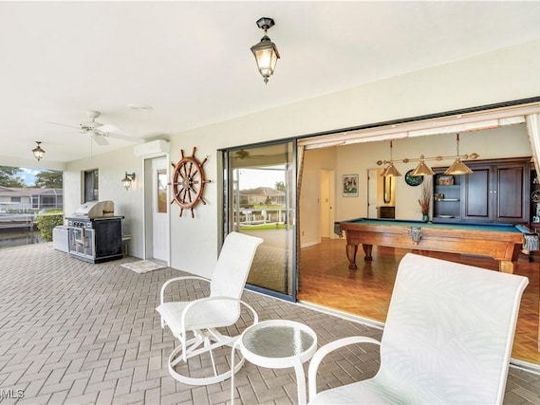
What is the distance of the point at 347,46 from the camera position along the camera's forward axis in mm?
2377

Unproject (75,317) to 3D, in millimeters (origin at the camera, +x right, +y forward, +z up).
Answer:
(-2306, 3239, -1360)

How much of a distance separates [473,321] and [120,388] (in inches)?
91.6

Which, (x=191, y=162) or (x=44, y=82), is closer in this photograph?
(x=44, y=82)

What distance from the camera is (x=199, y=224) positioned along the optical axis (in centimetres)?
492

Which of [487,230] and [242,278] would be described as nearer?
[242,278]

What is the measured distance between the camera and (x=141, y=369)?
227cm

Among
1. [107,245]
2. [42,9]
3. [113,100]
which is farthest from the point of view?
[107,245]

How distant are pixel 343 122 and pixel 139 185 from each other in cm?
497

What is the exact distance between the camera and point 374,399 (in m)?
1.41

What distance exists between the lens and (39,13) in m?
1.86

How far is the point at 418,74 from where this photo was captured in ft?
9.09

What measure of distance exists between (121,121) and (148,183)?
6.25 feet

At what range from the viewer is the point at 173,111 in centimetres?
407

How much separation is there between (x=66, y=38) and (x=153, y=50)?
633 mm

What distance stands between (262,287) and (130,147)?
4753 millimetres

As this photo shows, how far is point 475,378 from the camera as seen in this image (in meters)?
1.30

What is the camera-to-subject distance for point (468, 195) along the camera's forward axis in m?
6.46

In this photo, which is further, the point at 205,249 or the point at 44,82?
the point at 205,249

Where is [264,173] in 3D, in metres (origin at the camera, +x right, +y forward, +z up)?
(-0.09, 4.18, 0.44)

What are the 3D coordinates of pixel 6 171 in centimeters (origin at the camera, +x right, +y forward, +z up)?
(-771, 793, 91)

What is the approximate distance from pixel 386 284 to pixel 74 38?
484cm

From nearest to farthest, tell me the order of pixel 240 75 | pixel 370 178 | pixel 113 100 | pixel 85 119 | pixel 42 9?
1. pixel 42 9
2. pixel 240 75
3. pixel 113 100
4. pixel 85 119
5. pixel 370 178
